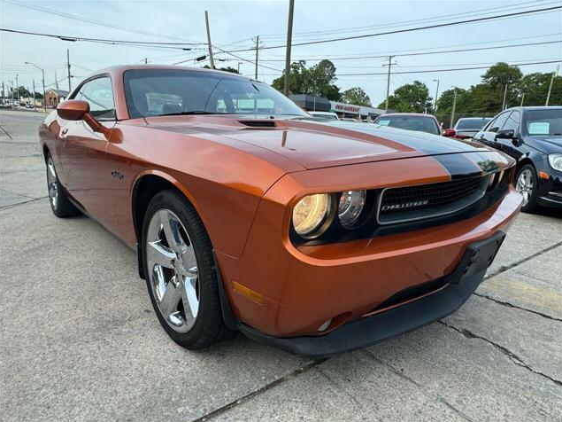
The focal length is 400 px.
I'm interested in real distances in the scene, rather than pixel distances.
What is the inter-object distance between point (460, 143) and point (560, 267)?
1919mm

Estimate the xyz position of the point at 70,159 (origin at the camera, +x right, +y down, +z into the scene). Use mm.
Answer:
(-1685, -414, 3213)

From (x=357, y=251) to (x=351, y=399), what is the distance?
68 cm

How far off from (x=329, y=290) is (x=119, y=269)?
209cm

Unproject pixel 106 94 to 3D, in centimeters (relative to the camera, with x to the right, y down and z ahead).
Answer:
(-125, -83, 287)

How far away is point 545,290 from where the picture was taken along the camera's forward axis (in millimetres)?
2773

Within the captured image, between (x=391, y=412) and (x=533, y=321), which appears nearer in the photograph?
(x=391, y=412)

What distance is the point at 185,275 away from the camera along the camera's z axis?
1.83 meters

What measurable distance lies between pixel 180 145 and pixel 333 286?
0.94 metres

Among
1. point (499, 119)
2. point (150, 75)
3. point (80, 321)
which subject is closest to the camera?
point (80, 321)

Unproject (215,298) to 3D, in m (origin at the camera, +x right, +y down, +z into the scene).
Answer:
(-0.27, 0.36, 1.66)

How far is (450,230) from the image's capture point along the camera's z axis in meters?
1.64

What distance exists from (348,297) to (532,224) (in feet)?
13.7

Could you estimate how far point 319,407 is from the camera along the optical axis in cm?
158

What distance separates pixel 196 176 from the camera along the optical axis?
1588 mm

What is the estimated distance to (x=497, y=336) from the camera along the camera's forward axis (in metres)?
2.15

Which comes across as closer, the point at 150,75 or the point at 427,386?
the point at 427,386

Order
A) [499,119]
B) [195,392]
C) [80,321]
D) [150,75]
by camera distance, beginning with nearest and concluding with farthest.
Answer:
[195,392] < [80,321] < [150,75] < [499,119]

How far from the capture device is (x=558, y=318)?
2396 mm

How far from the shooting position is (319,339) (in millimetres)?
1483

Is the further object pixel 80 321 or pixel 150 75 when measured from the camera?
pixel 150 75

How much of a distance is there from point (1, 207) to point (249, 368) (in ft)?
14.6

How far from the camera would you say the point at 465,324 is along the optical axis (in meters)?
2.26
